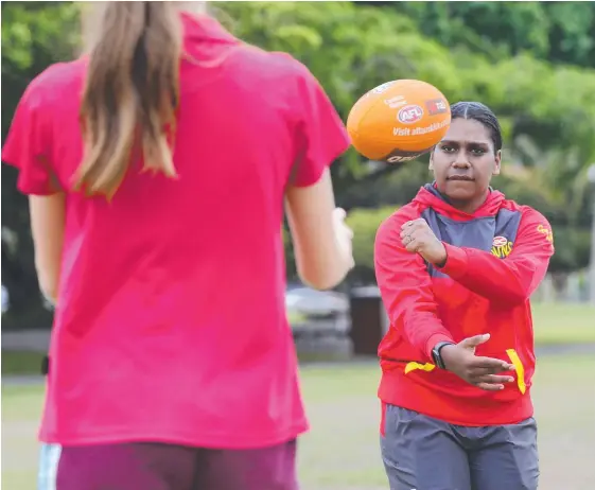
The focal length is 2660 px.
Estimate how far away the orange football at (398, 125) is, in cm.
904.2
